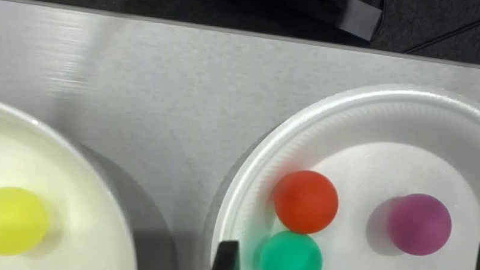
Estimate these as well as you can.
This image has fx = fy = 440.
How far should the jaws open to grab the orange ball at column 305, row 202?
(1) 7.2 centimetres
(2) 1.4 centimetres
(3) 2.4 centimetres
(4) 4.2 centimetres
(4) 4.2 centimetres
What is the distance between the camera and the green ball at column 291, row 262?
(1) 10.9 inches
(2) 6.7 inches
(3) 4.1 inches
(1) 10.9 inches
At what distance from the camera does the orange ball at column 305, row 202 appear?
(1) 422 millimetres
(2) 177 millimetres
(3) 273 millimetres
(3) 273 millimetres
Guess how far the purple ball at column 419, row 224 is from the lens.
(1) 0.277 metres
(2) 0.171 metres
(1) 0.277 metres
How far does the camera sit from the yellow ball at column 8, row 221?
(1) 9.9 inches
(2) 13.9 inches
(1) 9.9 inches
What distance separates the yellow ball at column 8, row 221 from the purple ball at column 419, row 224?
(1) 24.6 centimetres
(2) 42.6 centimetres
(1) 24.6 centimetres
